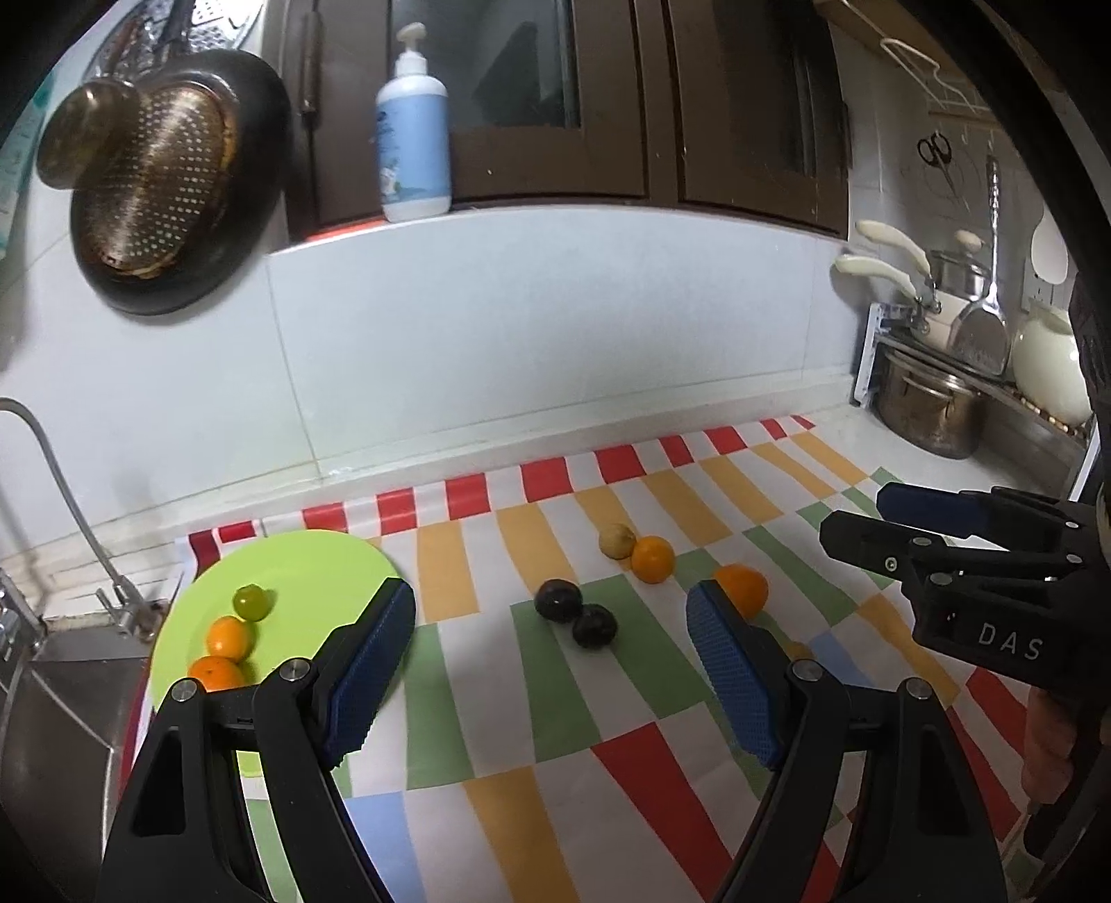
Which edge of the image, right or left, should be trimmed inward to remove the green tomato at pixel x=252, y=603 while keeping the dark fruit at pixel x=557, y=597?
Left
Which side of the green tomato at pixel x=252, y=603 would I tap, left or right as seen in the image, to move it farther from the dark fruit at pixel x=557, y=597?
Right
